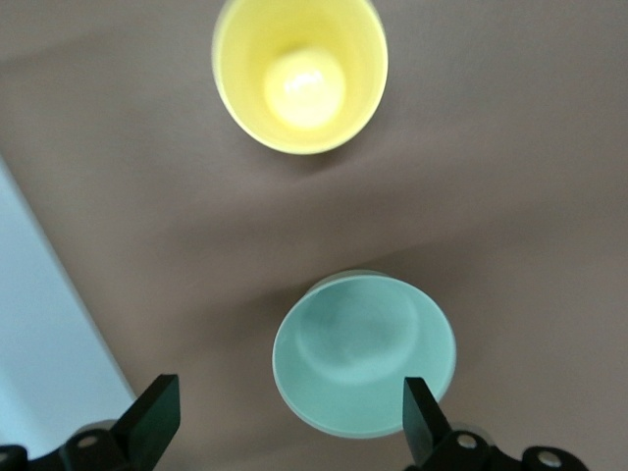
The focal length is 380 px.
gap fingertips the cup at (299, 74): 183 millimetres.
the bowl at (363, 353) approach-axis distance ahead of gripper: 133 millimetres.
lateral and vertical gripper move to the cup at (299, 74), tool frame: Left: 1 millimetre, up: 160 millimetres.
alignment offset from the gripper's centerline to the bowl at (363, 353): Right: 47 millimetres, down: 39 millimetres.
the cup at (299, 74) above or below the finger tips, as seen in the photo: Above.
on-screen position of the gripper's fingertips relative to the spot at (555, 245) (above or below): Below.
